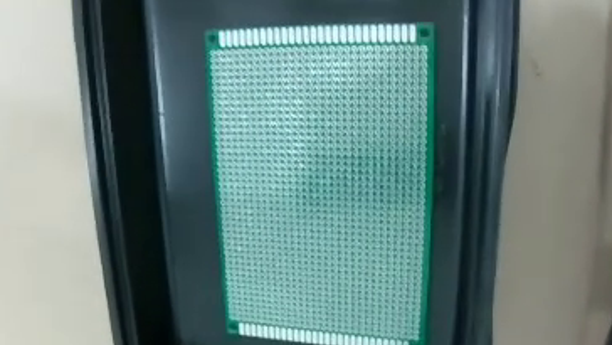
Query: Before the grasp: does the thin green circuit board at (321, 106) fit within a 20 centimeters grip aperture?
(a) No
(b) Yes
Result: b
